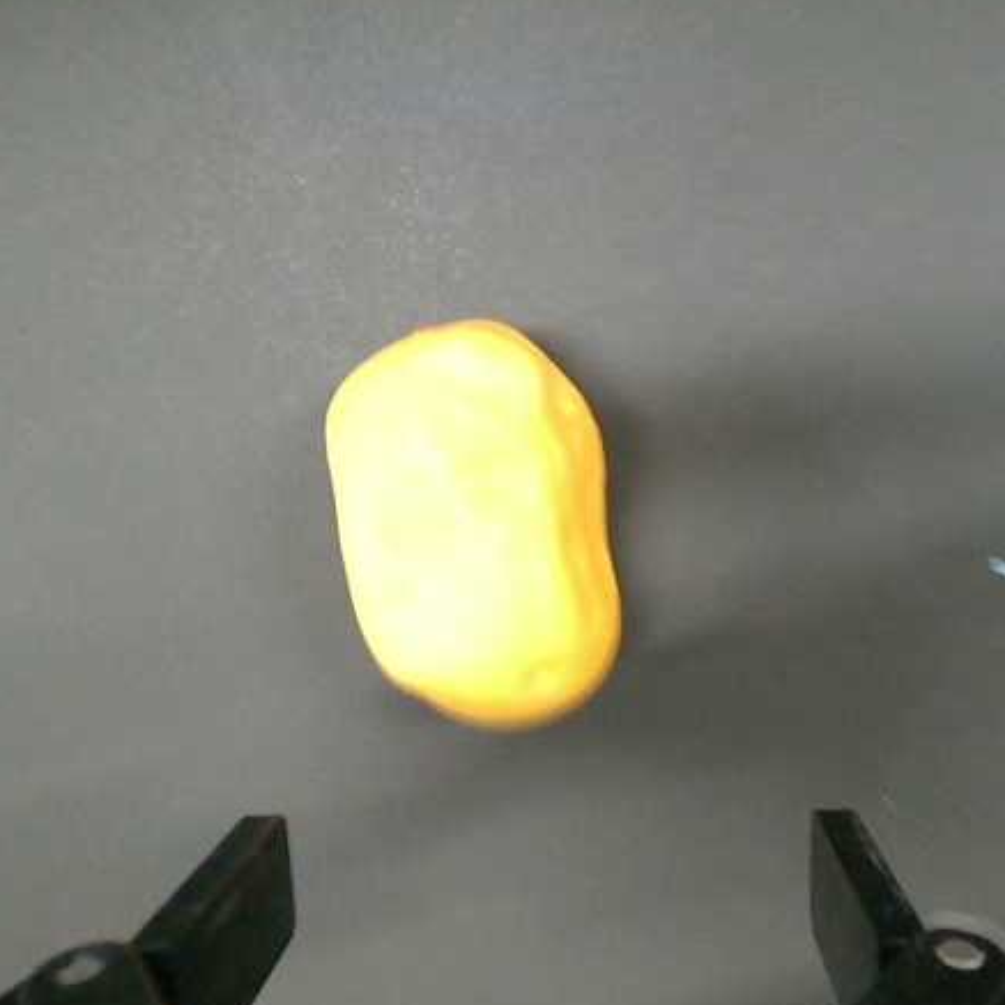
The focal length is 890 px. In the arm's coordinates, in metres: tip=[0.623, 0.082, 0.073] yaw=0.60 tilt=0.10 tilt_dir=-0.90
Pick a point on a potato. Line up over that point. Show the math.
Potato: pixel (461, 438)
Where the gripper would land: (569, 704)
Error right in the image ≈ -0.019 m
Error up in the image ≈ 0.077 m
Image right, in the arm's axes = (cos(yaw), sin(yaw)) = (cos(0.60), sin(0.60)) = (0.825, 0.565)
Image up, in the arm's axes = (-sin(yaw), cos(yaw)) = (-0.565, 0.825)
Move = error right · image right + error up · image up = -0.019 · (0.825, 0.565) + 0.077 · (-0.565, 0.825) = (-0.059, 0.053) m
Goal = tip + move = (0.623, 0.082) + (-0.059, 0.053) = (0.564, 0.135) m
Distance to move = √((-0.059)² + 0.053²) = 0.079 m
Lined up to begin with (within 0.02 m)? 0.079 ≥ 0.02, so no
